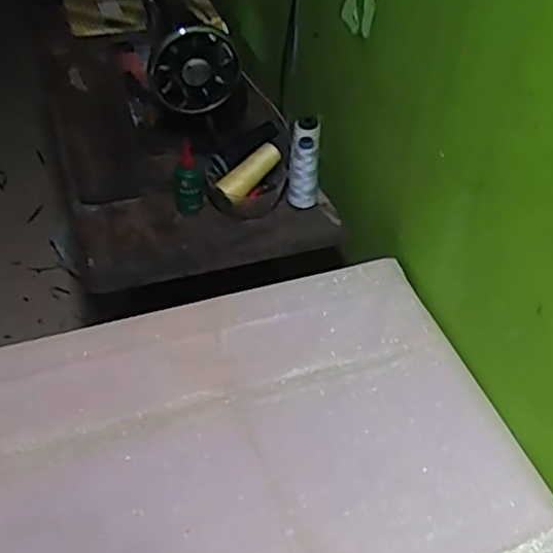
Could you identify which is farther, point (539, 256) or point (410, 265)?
point (410, 265)

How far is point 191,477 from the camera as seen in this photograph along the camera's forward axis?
74.7 centimetres

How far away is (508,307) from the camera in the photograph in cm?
75.4

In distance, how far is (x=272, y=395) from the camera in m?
0.83

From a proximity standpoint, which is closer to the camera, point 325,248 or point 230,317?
point 230,317

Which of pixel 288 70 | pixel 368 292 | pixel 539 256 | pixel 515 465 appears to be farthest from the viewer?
pixel 288 70

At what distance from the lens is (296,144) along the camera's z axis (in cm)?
103.0

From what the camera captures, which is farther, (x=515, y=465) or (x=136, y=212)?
(x=136, y=212)

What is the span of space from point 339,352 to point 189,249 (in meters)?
0.29

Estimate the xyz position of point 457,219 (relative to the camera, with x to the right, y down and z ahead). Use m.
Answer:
(0.226, -0.071, 0.849)

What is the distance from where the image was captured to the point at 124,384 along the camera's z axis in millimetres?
840

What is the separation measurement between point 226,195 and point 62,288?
1184 millimetres

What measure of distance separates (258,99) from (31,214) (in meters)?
1.23

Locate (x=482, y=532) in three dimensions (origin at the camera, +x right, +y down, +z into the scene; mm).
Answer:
(215, 267, 713)

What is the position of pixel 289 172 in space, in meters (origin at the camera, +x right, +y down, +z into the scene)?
(0.021, -0.161, 1.061)

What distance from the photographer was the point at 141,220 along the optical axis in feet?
3.46

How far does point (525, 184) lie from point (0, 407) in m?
0.64

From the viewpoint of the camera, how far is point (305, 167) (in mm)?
1038

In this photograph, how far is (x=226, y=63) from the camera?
104.9cm

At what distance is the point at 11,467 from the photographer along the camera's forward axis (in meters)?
0.76

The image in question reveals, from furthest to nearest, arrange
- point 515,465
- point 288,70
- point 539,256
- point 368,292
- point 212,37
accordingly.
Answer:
point 288,70 > point 212,37 > point 368,292 > point 515,465 > point 539,256

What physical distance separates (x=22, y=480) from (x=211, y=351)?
0.26m

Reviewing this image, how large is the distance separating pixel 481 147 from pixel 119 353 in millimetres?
499
